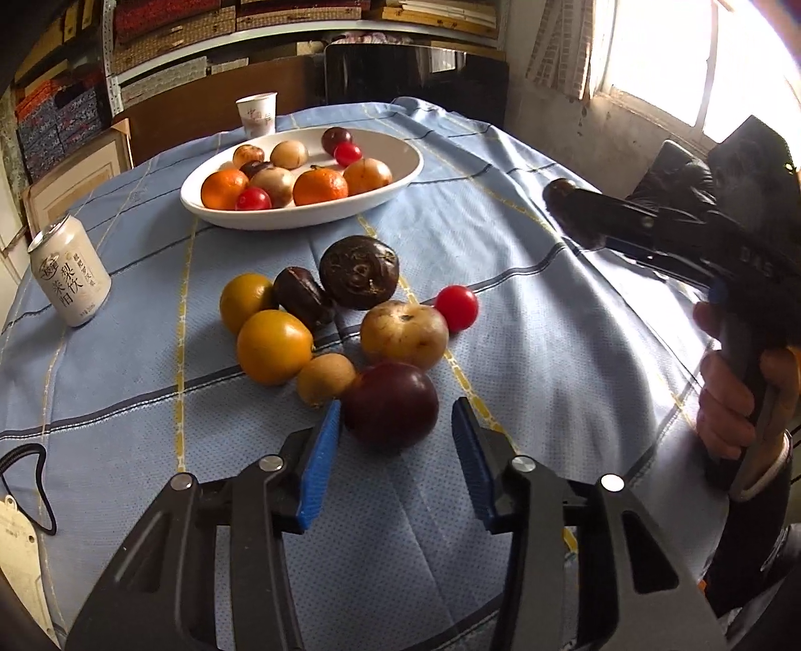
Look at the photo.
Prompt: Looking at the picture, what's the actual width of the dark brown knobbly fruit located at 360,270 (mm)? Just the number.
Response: 42

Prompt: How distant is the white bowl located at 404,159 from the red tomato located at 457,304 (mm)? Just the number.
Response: 217

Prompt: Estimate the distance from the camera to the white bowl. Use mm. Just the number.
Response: 302

